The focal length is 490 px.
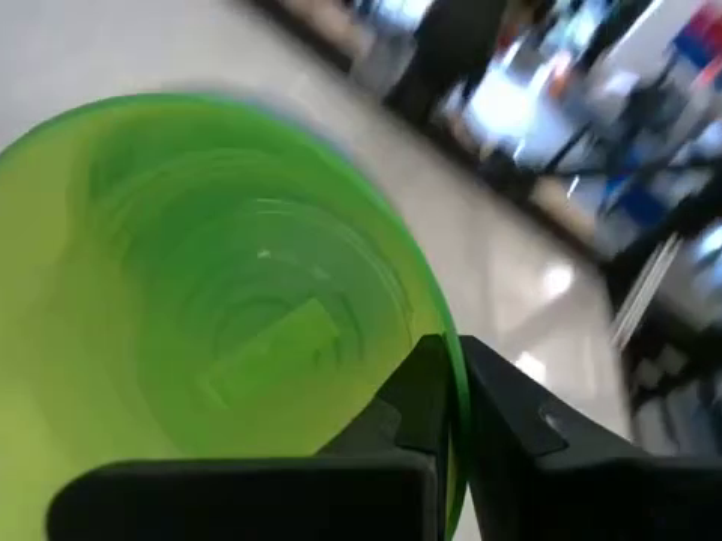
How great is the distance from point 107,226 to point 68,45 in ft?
1.035

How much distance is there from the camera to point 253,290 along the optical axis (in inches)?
5.27

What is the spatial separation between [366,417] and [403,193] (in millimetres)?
452

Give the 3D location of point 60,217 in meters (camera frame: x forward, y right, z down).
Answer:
(0.128, -0.075, -0.013)

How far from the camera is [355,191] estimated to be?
0.388ft

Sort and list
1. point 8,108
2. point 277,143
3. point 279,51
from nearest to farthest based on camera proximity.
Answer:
point 277,143, point 8,108, point 279,51

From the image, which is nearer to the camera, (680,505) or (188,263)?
(680,505)

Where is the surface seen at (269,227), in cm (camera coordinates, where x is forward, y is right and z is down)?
(13.0, -2.3, -1.1)

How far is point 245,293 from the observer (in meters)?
0.134

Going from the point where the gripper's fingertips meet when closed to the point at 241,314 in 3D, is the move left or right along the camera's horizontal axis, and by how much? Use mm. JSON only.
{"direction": "left", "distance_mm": 52}

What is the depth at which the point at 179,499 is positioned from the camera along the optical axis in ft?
0.122

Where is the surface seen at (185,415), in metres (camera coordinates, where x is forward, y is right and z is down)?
(0.134, -0.046, 0.039)

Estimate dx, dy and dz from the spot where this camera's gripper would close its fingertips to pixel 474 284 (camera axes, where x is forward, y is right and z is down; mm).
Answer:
(376, 95, -6)

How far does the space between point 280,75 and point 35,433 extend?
0.453 m

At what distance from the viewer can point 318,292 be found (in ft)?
0.428

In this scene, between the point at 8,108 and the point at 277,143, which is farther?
the point at 8,108

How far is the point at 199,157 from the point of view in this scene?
0.124 metres

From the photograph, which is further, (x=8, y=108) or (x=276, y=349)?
(x=8, y=108)

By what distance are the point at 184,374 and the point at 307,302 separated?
3.9 cm

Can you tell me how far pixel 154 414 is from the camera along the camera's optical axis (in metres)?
0.134

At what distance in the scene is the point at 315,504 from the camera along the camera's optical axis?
0.036m

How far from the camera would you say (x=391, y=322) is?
0.125m

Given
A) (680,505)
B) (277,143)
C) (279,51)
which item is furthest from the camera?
(279,51)

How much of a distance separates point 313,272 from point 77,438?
0.072 meters

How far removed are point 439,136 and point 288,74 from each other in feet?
0.632

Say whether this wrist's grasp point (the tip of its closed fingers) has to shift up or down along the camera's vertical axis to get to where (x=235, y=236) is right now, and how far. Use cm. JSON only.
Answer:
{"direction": "up", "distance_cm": 2.9}

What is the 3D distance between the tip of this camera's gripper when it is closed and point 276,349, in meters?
0.050
